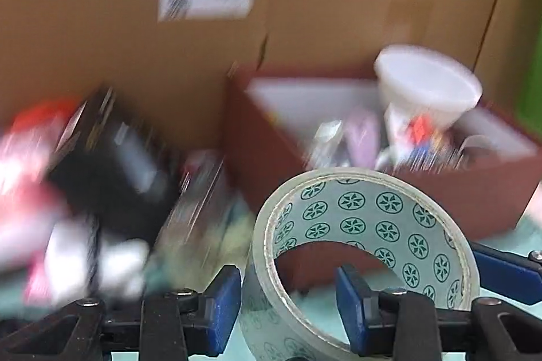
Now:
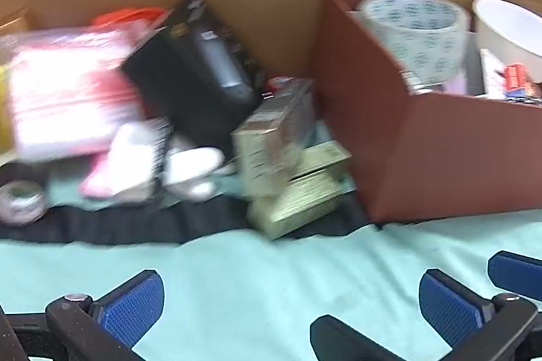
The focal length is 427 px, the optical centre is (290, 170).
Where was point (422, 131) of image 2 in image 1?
hidden
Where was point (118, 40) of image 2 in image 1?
[39, 139]
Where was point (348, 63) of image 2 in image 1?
[256, 141]
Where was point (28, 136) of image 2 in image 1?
out of view
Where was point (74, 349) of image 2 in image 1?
on the gripper
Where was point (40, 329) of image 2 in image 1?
on the gripper
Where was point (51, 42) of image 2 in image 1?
out of view
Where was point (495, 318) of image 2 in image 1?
on the gripper
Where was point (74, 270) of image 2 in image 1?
out of view
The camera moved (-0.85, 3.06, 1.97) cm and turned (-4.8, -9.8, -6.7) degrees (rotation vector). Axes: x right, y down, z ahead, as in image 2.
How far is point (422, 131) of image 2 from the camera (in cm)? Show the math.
Same point in image 1: hidden, so can't triangulate
Estimated depth ≈ 24.6 cm
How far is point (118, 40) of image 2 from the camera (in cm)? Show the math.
Same point in image 1: (39, 139)
Lens distortion: too large to triangulate
Estimated depth ≈ 29.1 cm
